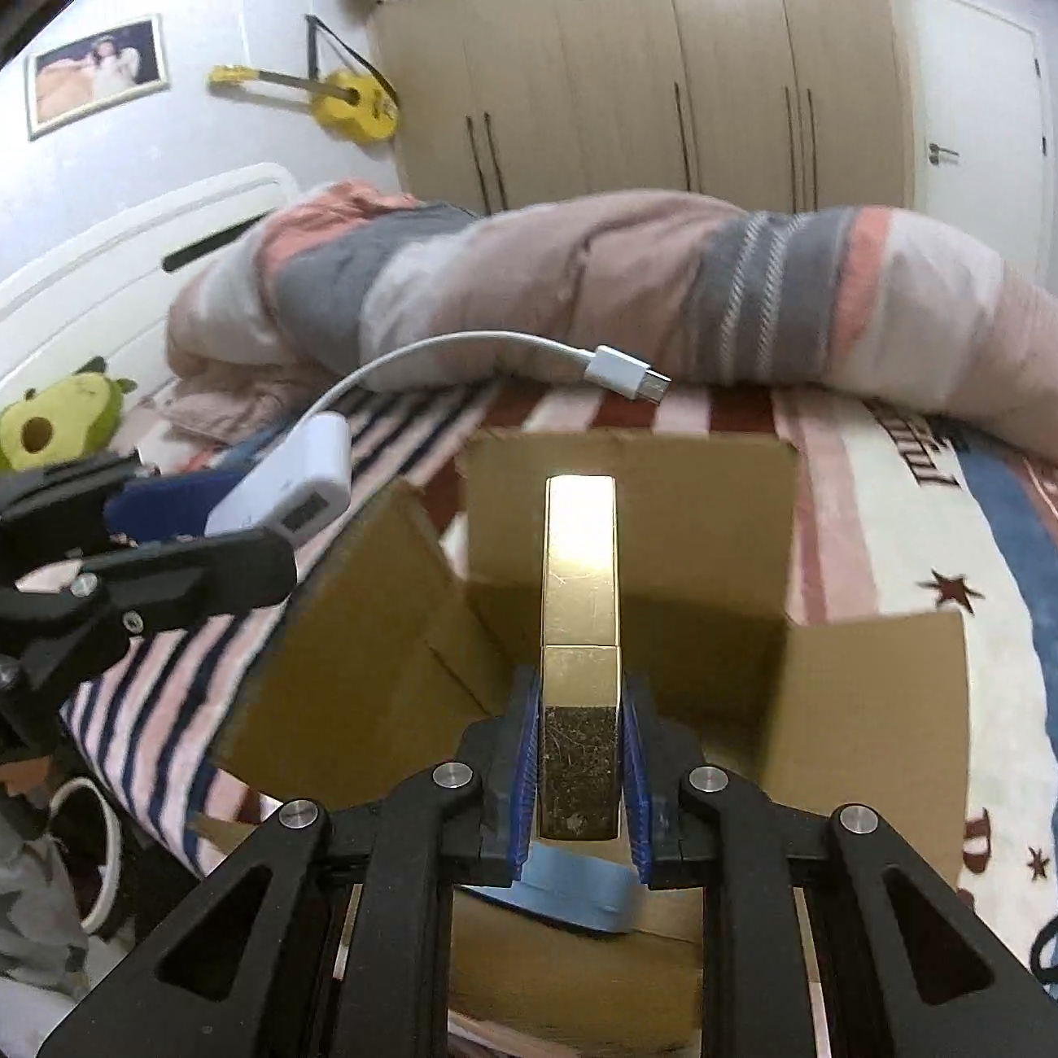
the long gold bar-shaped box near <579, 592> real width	1.7 centimeters
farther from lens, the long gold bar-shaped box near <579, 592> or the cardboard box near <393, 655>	the cardboard box
